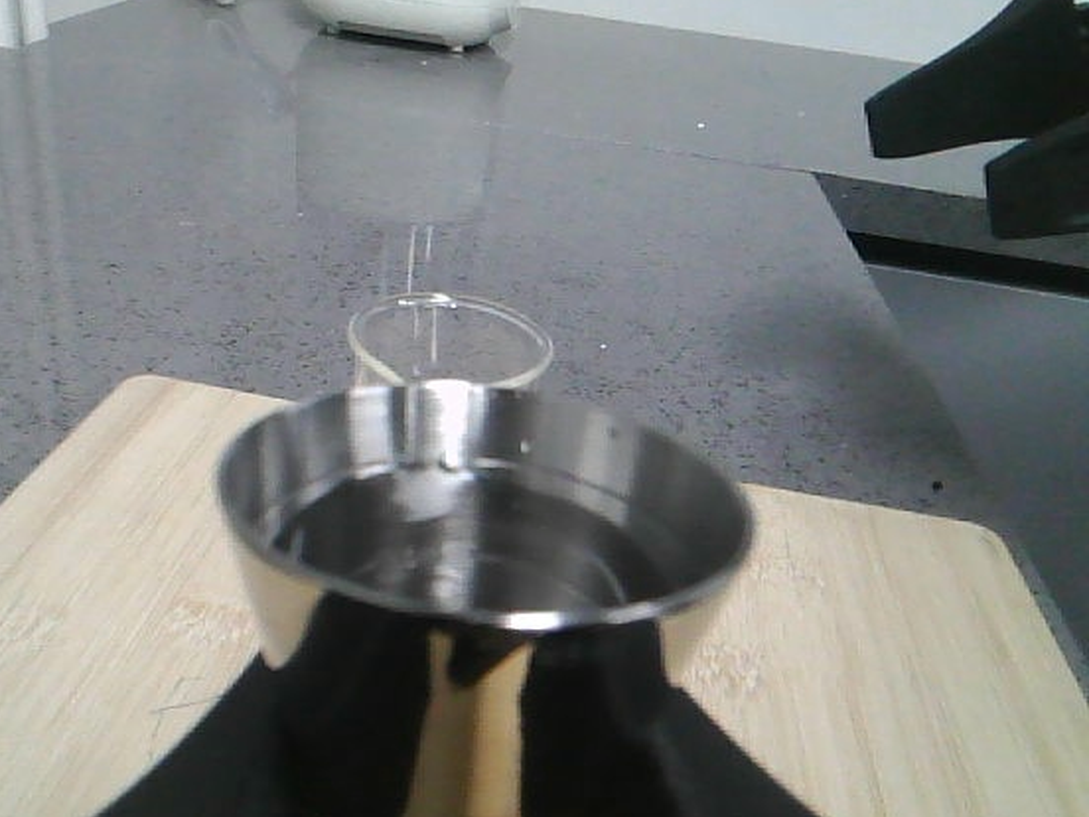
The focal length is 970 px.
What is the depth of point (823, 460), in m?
0.359
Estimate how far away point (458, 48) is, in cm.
92.7
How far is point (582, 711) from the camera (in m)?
0.074
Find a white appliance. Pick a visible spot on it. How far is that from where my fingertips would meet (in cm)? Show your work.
Where the fingertips would meet: pixel (455, 687), depth ≈ 11.6 cm
White appliance: pixel (446, 10), depth ≈ 87.8 cm
Forward = object depth - fingertip depth = 87.8 - 11.6 = 76.2 cm
Right of the fingertips ≈ -1.1 cm
Down from the fingertips ≈ -39.1 cm
Total distance = √(forward² + right² + down²) = √(76.2² + (-1.1)² + (-39.1)²) = 85.7 cm
